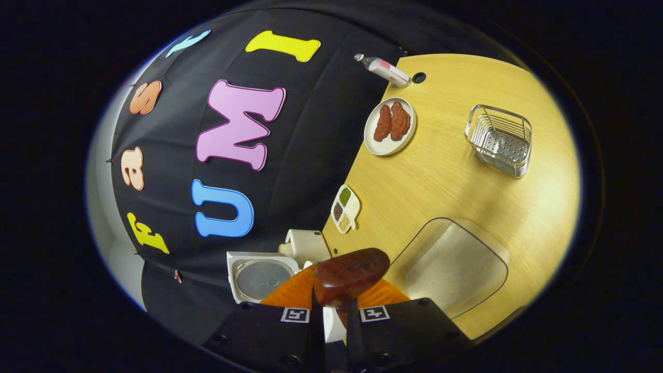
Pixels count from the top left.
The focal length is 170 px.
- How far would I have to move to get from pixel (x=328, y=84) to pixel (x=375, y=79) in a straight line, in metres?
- ~0.223 m.
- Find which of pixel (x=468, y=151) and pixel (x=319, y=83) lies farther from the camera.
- Pixel (x=319, y=83).
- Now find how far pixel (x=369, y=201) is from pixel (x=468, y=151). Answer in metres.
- ~0.324 m.
